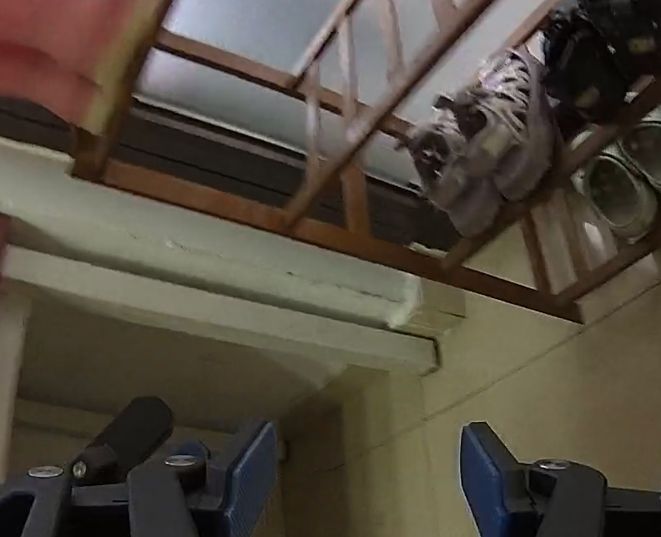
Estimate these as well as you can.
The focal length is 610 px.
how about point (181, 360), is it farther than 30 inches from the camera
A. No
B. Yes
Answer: B.
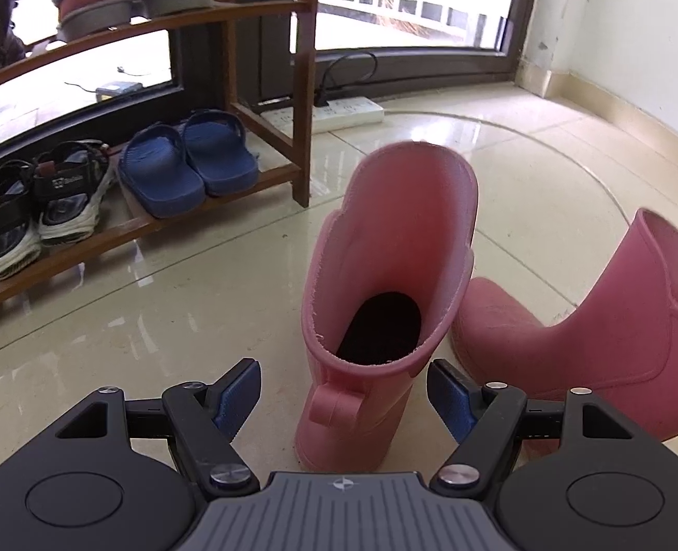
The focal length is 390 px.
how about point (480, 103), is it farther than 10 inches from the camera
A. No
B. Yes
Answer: B.
